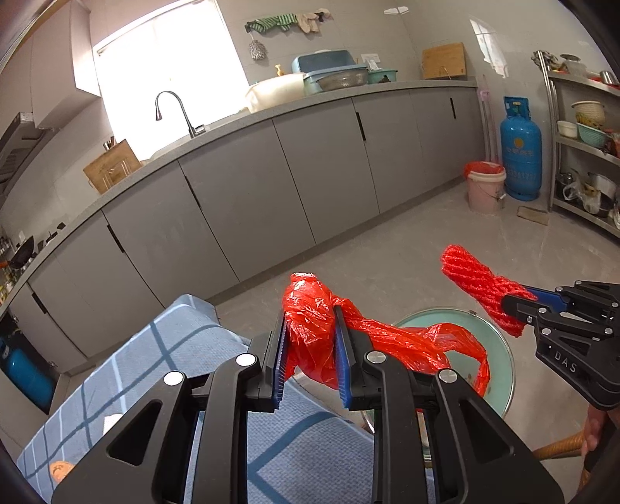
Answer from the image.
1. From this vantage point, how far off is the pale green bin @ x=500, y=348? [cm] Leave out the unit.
23.6
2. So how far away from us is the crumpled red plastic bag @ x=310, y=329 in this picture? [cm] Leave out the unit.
10.1
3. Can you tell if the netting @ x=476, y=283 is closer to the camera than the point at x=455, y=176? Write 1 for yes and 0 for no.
1
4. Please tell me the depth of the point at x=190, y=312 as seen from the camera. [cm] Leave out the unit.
35.8
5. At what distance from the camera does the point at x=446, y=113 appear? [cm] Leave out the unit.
116.5
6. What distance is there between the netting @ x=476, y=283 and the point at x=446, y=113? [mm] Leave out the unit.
1565
